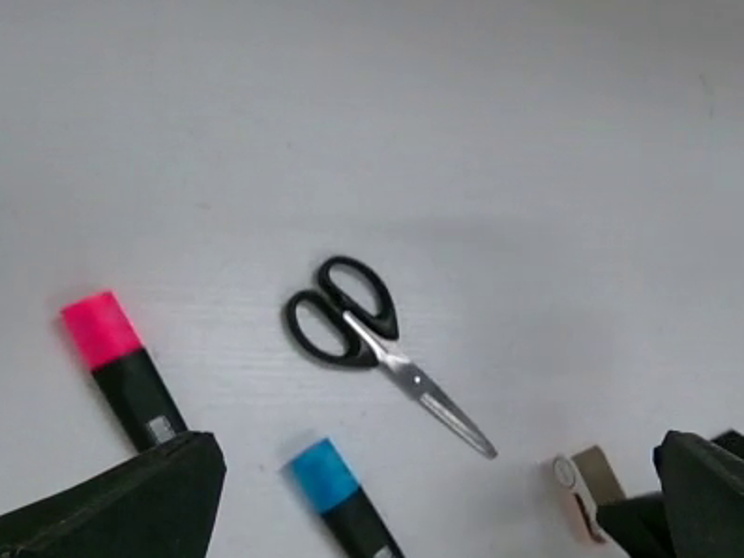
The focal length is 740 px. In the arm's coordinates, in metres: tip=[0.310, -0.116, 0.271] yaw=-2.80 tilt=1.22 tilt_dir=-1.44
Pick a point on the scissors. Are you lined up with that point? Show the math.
Scissors: at (370, 336)
Spot straight below the gripper: (205, 524)
Gap right in the image ≈ 0.081 m
Gap up in the image ≈ 0.109 m
Image right, in the arm's axes = (cos(yaw), sin(yaw)) = (cos(-2.80), sin(-2.80)) = (-0.942, -0.335)
Image up, in the arm's axes = (-sin(yaw), cos(yaw)) = (0.335, -0.942)
Move = gap right * image right + gap up * image up = 0.081 * (-0.942, -0.335) + 0.109 * (0.335, -0.942) = (-0.040, -0.130) m
New position = tip + move = (0.310, -0.116) + (-0.040, -0.130) = (0.270, -0.246) m
Length of the move = sqrt((-0.040)^2 + (-0.130)^2) = 0.136 m
Lined up (within 0.02 m)? 0.136 >= 0.02, so no
